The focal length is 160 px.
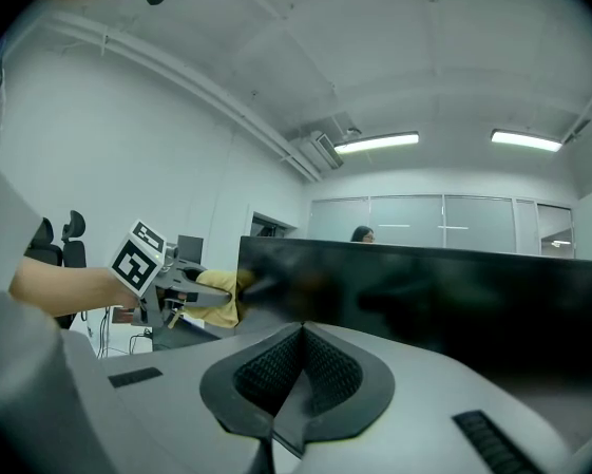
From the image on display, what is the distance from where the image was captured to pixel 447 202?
1753 mm

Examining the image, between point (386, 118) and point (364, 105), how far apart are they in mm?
537

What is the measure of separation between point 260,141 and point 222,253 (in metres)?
1.871

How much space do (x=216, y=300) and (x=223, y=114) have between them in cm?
261.2

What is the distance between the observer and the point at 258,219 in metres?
2.809

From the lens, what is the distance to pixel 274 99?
212.3 cm

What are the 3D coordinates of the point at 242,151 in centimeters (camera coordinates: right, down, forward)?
(-81.2, -127.4, 218.7)

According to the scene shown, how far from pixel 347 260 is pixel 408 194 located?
271.7 centimetres

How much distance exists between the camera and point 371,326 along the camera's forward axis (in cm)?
11.8

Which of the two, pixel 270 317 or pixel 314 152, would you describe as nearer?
pixel 270 317

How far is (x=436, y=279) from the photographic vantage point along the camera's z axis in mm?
91

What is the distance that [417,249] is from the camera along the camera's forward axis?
10.4 cm

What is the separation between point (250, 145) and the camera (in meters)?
2.288

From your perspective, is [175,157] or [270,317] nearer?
[270,317]

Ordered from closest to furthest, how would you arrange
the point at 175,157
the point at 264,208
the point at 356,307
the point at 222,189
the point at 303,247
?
the point at 356,307 < the point at 303,247 < the point at 175,157 < the point at 222,189 < the point at 264,208

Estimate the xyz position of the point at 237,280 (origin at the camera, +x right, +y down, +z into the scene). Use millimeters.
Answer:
(-103, 76, 270)

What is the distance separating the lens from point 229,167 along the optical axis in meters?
2.061

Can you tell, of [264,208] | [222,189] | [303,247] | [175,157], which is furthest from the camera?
[264,208]

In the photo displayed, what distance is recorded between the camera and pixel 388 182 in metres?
2.359

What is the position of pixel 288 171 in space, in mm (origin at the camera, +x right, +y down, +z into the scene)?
(-156, -1289, 3027)

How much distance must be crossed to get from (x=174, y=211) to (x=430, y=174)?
11.654ft

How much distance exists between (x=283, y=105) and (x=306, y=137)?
67.7 cm

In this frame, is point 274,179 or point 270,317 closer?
point 270,317
